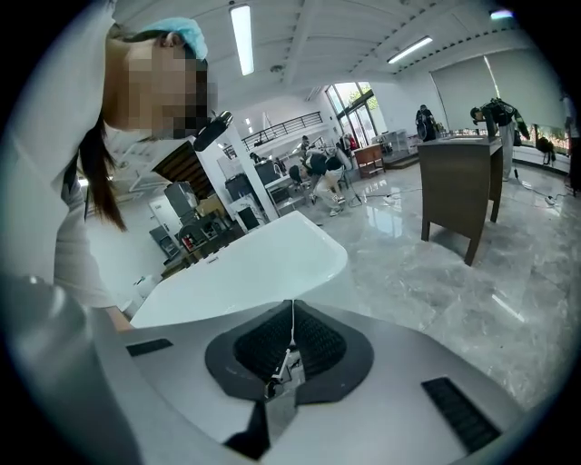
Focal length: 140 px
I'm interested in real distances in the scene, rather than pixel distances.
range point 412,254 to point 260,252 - 45.3 inches
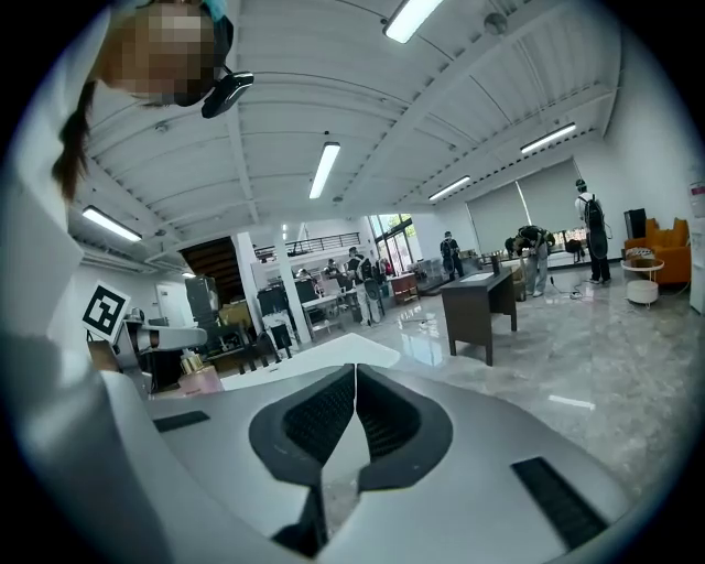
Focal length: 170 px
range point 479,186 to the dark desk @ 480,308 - 183.4 inches
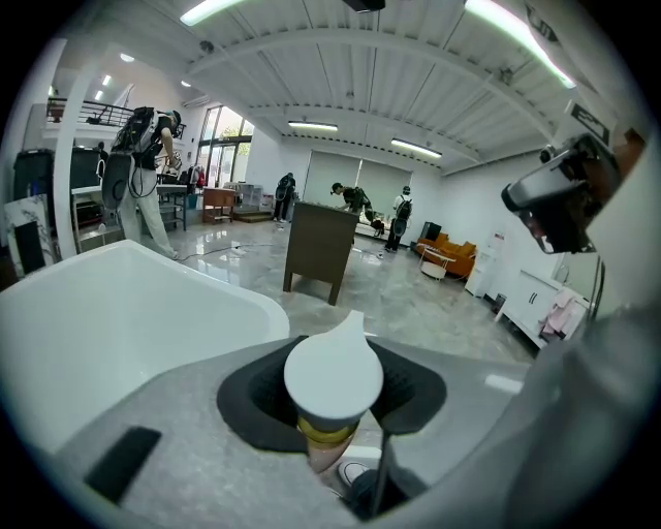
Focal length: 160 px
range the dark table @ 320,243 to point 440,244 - 159.7 inches
